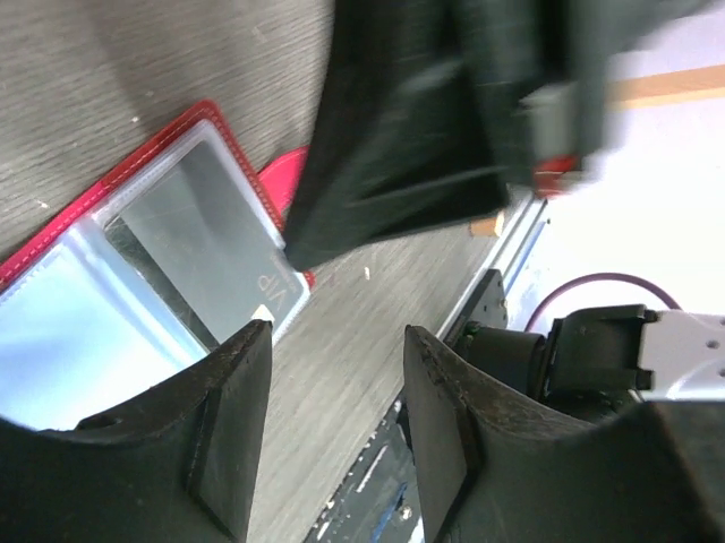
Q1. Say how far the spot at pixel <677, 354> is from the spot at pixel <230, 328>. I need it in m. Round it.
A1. 0.26 meters

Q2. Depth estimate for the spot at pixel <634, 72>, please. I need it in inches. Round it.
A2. 20 inches

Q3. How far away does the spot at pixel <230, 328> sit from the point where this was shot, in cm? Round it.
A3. 20 centimeters

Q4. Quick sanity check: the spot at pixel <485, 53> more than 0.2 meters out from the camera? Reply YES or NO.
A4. NO

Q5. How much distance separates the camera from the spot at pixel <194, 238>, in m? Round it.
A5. 0.18 meters

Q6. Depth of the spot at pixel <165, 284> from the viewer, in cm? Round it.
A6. 17 centimeters

